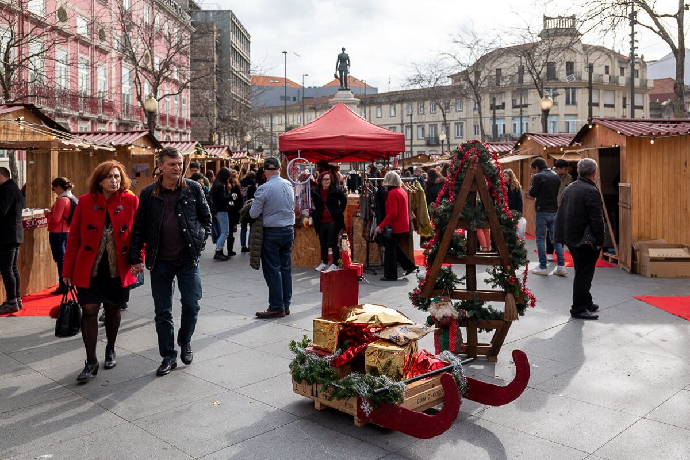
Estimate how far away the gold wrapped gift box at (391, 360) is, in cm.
424.2
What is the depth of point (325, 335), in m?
4.629
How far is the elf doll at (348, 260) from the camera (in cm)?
509.0
